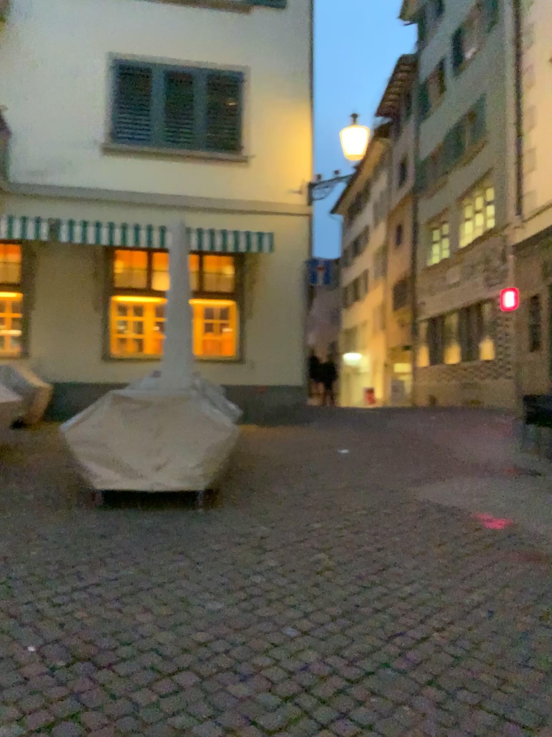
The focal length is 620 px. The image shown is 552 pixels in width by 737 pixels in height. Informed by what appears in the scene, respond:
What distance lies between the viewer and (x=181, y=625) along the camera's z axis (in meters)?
2.95

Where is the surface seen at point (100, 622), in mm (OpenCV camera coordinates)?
(-826, 1237, 2924)

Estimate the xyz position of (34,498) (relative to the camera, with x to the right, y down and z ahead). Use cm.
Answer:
(-185, 106, 474)

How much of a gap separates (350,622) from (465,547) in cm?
163

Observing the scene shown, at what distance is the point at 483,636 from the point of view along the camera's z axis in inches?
118

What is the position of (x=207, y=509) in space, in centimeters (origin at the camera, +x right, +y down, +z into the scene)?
(-54, 117, 487)

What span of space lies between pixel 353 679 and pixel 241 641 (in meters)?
0.55

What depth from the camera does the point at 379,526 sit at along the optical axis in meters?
4.68

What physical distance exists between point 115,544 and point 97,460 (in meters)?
0.95

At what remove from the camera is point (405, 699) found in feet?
7.99

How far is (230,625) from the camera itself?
298 cm

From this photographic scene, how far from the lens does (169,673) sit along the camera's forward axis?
2.53 meters

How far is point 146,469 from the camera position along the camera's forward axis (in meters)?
4.83

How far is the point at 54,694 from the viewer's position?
7.70 feet

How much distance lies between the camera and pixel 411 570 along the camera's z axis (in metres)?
3.84
